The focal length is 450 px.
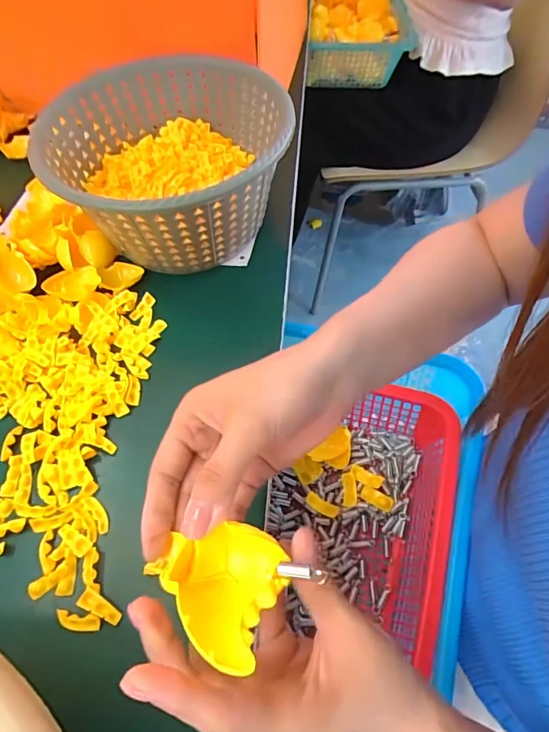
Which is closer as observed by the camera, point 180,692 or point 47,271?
point 180,692

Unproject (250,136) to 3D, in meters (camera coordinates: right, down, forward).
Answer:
(-0.025, -0.242, 0.471)

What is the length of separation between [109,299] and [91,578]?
0.24m

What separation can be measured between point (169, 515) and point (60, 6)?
1.593 ft

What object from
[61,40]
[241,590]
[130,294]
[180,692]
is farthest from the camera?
[61,40]

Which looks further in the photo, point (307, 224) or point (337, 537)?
point (307, 224)

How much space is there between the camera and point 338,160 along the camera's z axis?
94.6 centimetres

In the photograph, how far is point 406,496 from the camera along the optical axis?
17.65 inches

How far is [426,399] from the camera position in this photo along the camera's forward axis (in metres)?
0.43

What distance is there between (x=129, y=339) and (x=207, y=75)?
0.29 m

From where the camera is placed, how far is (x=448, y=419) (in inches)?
16.45

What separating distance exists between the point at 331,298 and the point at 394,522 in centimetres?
97.5

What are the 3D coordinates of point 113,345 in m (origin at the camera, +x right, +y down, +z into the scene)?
(-0.142, -0.018, 0.392)

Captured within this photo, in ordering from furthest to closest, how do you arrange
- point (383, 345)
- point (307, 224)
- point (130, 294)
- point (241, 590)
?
point (307, 224)
point (130, 294)
point (383, 345)
point (241, 590)

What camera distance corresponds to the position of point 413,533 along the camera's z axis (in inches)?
16.35

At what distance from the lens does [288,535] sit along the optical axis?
0.44m

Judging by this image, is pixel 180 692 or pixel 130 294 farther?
pixel 130 294

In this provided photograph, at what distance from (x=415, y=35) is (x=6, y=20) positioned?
73.9cm

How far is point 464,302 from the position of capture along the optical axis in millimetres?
326

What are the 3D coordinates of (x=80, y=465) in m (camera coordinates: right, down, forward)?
(-0.146, 0.075, 0.334)

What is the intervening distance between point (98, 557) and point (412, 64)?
97.4 centimetres

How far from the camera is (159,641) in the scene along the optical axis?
198 millimetres

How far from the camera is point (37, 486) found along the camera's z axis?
33.1 cm
